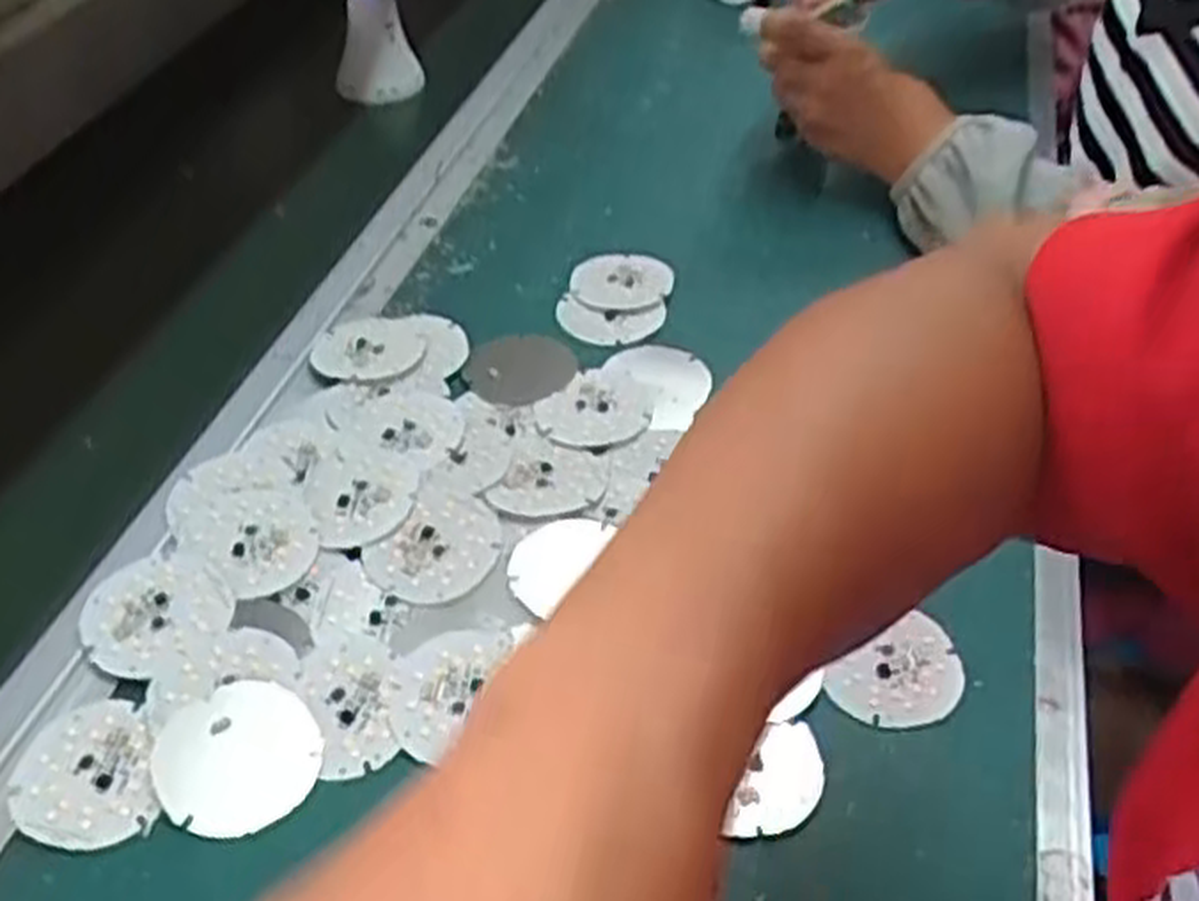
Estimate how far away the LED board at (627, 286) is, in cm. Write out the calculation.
Endpoints: (568, 282), (674, 282)
True size ≈ 6.3 cm
Size in the image = 674 - 568 = 106 px
Focal length ≈ 1130 px
Distance = focal length × true size / size in the image = 1130 × 6.3 / 106 = 67.2 cm
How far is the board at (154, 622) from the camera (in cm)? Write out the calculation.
Endpoints: (88, 659), (220, 576)
True size ≈ 6.5 cm
Size in the image = √((220 - 88)² + (659 - 576)²) = 156 px
Distance = focal length × true size / size in the image = 1130 × 6.5 / 156 = 47.1 cm
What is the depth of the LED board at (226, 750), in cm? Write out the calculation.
Endpoints: (149, 760), (322, 759)
True size ≈ 6.6 cm
Size in the image = √((322 - 149)² + (760 - 759)²) = 173 px
Distance = focal length × true size / size in the image = 1130 × 6.6 / 173 = 43.1 cm
